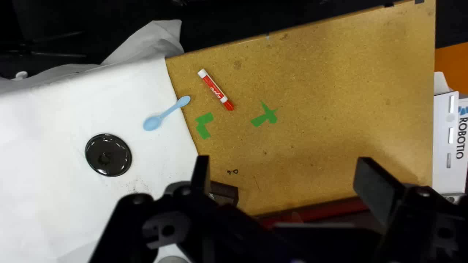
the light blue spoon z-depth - 0.680 meters.
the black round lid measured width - 0.122 meters.
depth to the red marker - 0.628 meters.
